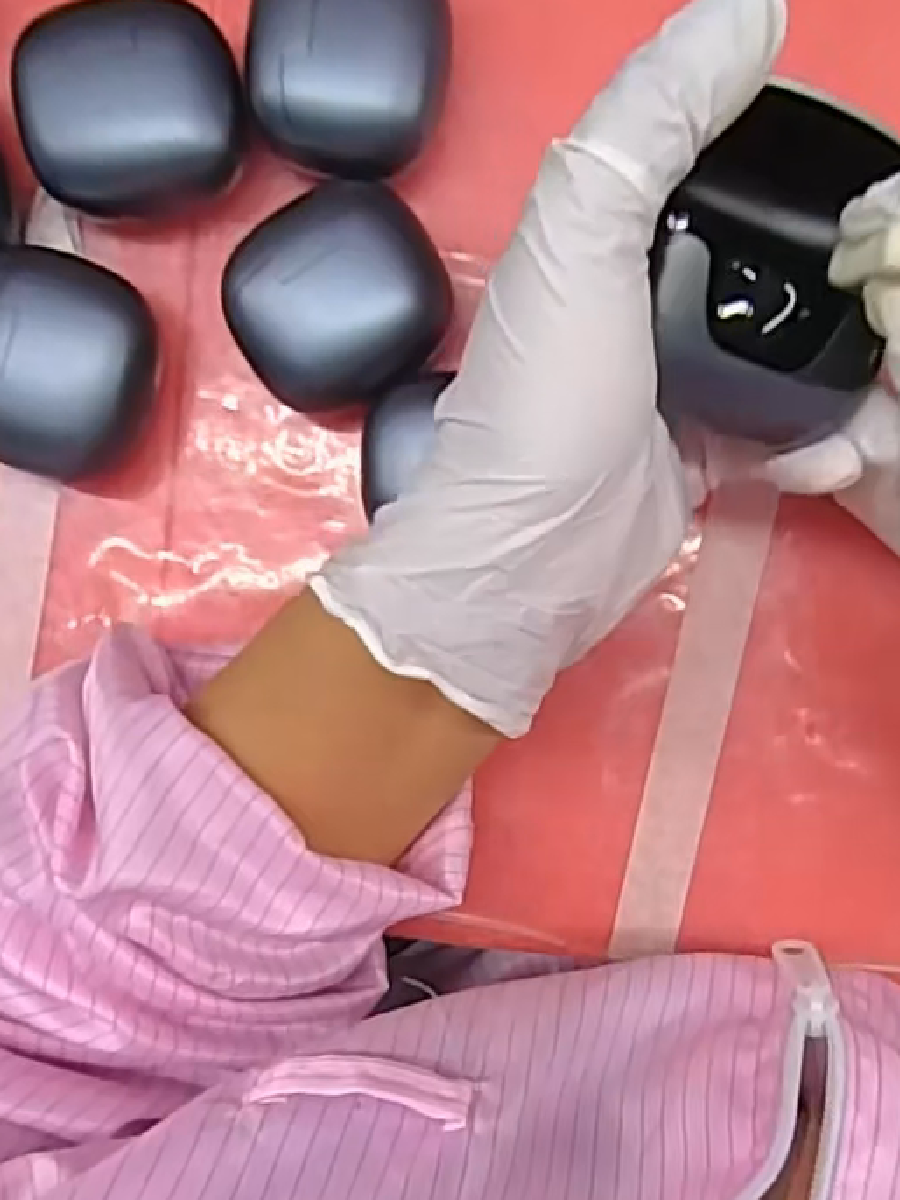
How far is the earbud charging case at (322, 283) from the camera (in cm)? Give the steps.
Opposite edges: (239, 350), (427, 235)
Real size ≈ 5.9 cm
Size in pixels = √((427 - 239)² + (350 - 235)²) = 220 px
Focal length ≈ 1030 px
Depth = focal length × real size / size in pixels = 1030 × 5.9 / 220 = 27.6 cm
